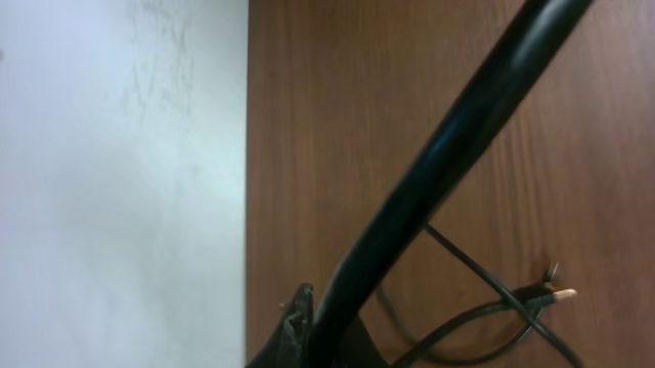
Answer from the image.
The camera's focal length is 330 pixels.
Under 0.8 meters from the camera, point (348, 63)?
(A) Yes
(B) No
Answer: A
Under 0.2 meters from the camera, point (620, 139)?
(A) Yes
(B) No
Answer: B
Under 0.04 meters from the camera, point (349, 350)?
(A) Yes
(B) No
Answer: B
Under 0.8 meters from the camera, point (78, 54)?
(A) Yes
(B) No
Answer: A
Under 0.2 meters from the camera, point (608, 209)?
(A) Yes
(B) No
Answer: B
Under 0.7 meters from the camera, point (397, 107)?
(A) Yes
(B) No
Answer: A
